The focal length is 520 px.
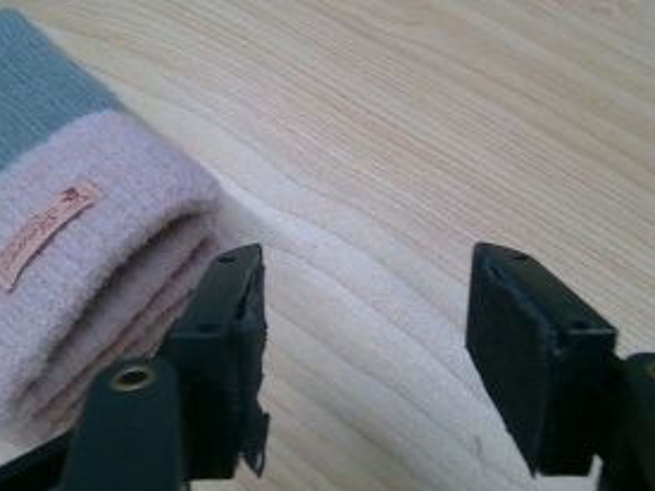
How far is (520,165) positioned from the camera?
0.621 ft

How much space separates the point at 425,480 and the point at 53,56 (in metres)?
0.200

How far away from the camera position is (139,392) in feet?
0.209

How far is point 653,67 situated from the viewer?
218 millimetres

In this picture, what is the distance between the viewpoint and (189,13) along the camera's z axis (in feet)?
0.733

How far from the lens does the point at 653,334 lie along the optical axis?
159 mm

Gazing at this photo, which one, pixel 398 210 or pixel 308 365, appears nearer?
pixel 308 365

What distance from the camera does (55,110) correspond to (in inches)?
7.19

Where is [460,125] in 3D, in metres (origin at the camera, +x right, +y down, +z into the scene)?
(0.051, -0.046, 0.198)

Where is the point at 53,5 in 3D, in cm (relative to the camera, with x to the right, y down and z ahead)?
(-12.0, -10.4, 22.3)

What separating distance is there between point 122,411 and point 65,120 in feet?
0.497

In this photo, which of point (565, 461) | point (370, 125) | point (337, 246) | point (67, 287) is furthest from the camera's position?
point (370, 125)

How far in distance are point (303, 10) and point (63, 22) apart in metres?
0.103

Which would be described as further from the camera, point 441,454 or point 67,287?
point 441,454

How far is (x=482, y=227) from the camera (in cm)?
17.5

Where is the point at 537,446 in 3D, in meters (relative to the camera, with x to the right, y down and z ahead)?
(0.030, 0.029, 0.075)

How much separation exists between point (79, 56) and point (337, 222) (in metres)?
0.130

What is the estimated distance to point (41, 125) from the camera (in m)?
0.179

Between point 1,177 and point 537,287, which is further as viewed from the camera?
point 1,177

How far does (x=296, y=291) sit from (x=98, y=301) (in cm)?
5.7

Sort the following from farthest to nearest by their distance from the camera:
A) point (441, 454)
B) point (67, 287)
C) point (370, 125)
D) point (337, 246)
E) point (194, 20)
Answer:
point (194, 20), point (370, 125), point (337, 246), point (441, 454), point (67, 287)

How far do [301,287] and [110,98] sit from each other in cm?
10.2

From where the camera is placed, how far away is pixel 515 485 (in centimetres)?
13.5
